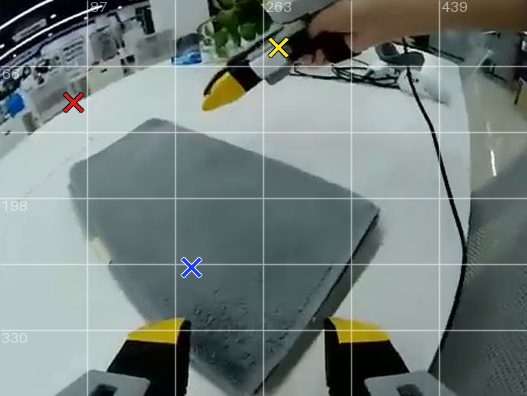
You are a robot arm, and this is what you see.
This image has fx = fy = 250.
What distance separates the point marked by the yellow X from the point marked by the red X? Approximately 266.8 centimetres.
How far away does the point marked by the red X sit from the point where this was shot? Around 180.7 centimetres.
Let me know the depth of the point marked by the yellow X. I'd estimate 19.7 centimetres.
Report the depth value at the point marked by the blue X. About 16.3 centimetres.
